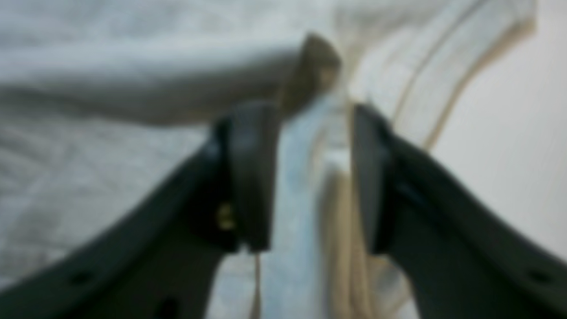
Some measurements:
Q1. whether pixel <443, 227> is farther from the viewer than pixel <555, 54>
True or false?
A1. false

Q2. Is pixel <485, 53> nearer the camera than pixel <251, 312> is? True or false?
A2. true

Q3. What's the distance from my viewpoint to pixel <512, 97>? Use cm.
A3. 15.5

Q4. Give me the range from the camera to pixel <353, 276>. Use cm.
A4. 15.5

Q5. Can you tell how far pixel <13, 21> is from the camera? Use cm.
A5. 17.7

